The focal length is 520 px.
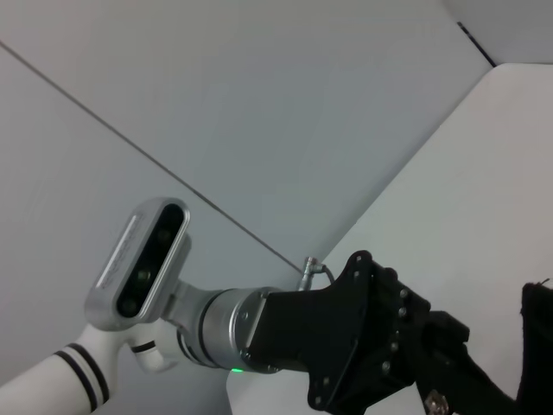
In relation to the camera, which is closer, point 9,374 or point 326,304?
point 326,304

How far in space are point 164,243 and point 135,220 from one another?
0.03 metres

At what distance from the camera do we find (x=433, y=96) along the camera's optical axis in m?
0.76

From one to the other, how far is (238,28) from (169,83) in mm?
112

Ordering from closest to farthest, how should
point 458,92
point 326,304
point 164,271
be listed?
point 326,304 → point 164,271 → point 458,92

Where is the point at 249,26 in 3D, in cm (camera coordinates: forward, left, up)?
(66.9, 4.2, 23.2)

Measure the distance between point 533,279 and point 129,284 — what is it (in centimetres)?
34.8

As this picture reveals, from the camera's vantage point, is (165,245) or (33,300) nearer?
(165,245)

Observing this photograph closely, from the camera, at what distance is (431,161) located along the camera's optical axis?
0.71m

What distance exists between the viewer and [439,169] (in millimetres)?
681

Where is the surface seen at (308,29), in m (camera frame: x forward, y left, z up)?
(0.691, -0.033, 0.235)

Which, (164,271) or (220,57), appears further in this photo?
(220,57)

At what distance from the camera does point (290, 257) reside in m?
0.78

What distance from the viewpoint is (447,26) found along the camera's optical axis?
739 millimetres

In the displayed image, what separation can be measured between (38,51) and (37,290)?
30.2cm

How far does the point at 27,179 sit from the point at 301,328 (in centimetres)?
50.5

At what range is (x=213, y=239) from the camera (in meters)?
0.74

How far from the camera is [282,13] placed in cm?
67.6

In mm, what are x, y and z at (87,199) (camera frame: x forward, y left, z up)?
(674, 249, 12)

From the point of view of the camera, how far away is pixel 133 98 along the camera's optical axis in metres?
0.65

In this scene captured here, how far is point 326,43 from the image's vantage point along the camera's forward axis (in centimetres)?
70.2

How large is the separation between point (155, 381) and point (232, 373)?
113mm

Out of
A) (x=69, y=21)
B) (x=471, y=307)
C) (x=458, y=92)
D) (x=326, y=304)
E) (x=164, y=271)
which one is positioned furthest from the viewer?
(x=458, y=92)
